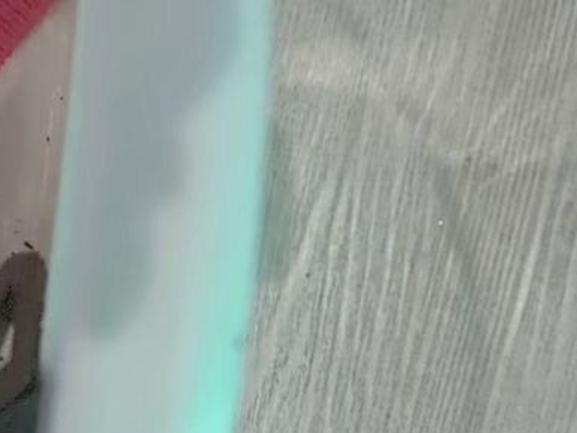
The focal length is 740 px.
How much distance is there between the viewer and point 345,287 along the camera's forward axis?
0.219m

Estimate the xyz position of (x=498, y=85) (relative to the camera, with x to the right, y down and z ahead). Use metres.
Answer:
(0.052, -0.034, 0.212)

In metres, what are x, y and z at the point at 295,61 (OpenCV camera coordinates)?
(0.002, -0.042, 0.207)

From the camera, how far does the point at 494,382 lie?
0.226 m

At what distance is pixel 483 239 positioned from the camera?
0.219m

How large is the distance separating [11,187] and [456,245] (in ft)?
0.392

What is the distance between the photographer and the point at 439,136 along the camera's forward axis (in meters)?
0.213

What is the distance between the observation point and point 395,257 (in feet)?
0.716

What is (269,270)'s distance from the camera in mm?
217

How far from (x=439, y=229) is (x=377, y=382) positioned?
46 millimetres

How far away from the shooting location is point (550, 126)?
0.703ft

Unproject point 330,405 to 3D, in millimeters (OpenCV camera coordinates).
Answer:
(10, 52, 225)

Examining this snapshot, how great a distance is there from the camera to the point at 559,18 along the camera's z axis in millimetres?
210

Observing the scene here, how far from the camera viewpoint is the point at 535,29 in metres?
0.210
